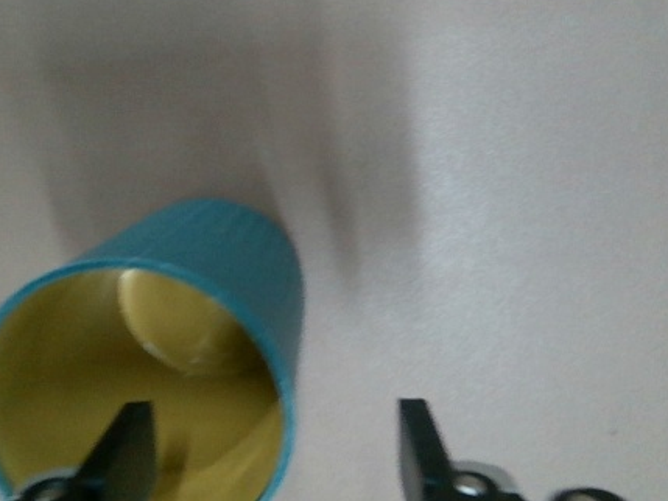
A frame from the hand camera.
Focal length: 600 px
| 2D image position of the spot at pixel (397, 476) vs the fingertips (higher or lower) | lower |
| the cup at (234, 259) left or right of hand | left |
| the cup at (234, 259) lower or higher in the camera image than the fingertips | higher |
